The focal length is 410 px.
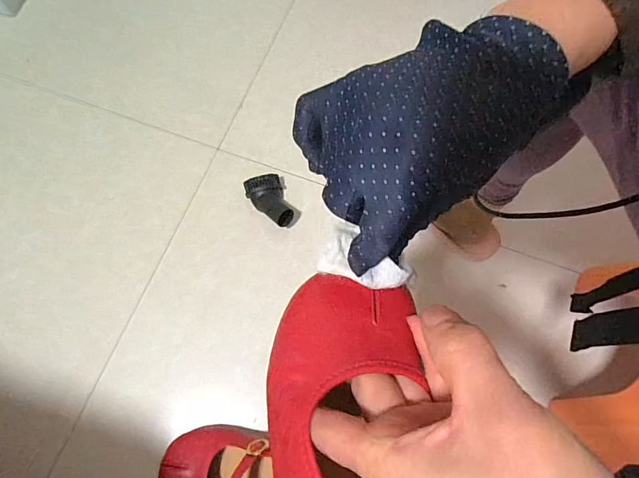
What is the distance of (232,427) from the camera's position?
0.626 metres

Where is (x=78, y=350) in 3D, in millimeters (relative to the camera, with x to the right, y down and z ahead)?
(-399, 184, 671)

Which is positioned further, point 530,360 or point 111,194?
point 111,194

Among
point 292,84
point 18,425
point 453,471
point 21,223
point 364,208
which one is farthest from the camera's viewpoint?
point 292,84

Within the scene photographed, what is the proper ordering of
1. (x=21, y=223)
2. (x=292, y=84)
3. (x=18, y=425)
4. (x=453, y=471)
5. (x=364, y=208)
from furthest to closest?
1. (x=292, y=84)
2. (x=21, y=223)
3. (x=18, y=425)
4. (x=364, y=208)
5. (x=453, y=471)

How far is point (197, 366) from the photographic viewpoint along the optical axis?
2.162ft

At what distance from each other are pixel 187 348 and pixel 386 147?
0.590 metres

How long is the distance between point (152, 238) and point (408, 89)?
2.117ft

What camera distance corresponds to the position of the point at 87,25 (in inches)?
34.61

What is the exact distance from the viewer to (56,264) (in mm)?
696

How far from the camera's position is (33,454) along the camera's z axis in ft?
2.037

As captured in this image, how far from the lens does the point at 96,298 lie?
0.692m

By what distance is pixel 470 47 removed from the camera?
0.630 feet

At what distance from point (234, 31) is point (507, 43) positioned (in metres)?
0.822

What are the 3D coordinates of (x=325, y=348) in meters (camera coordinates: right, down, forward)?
(0.003, 0.059, 0.218)

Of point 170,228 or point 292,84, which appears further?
point 292,84

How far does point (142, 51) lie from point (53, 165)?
0.308 metres

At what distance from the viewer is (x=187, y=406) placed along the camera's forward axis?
25.20 inches

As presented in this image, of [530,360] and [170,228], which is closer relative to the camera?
[530,360]

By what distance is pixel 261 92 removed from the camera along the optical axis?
0.818 m

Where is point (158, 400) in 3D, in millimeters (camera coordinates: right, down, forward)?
(-257, 257, 647)

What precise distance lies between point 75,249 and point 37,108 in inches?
12.19
